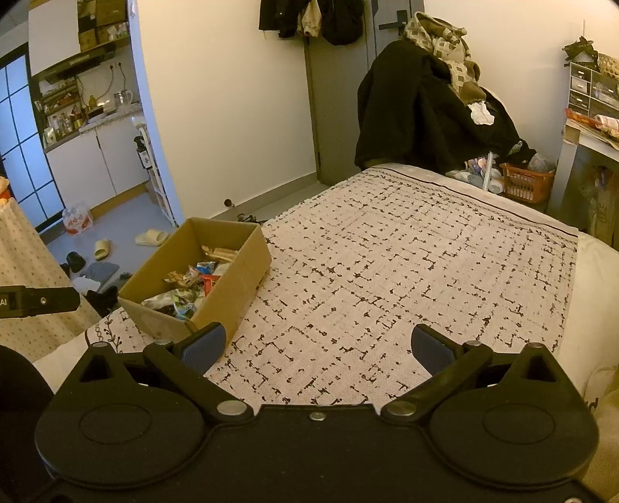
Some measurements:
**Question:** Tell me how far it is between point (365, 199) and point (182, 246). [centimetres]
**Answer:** 40.2 centimetres.

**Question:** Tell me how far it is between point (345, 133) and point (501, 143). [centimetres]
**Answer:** 100.2 centimetres.

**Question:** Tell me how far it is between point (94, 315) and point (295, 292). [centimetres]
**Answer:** 76.0 centimetres.

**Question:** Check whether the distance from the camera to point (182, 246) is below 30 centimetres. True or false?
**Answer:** False.

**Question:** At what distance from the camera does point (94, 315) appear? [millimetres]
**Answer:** 723 millimetres.

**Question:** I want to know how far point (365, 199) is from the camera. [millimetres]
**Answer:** 646 millimetres.

